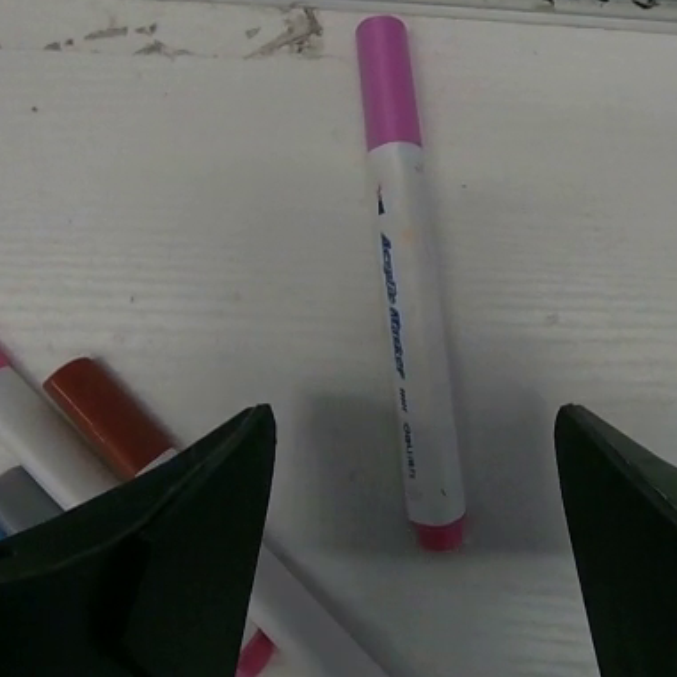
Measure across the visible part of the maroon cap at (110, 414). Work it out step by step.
Actual span ≈ 1.4 cm
Endpoints: (84, 438), (132, 394)
Span in the image = √((132 − 84)² + (438 − 394)²) = 65 px
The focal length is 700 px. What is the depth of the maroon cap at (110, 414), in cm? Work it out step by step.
Distance from the camera = focal length × actual span ÷ span in the image = 700 × 1.4 ÷ 65 = 15.1 cm
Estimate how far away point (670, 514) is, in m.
0.085
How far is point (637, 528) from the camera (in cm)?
9.5
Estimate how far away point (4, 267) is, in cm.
16.7
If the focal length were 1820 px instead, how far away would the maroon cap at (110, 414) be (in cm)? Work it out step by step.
Distance from the camera = focal length × actual span ÷ span in the image = 1820 × 1.4 ÷ 65 = 39.2 cm
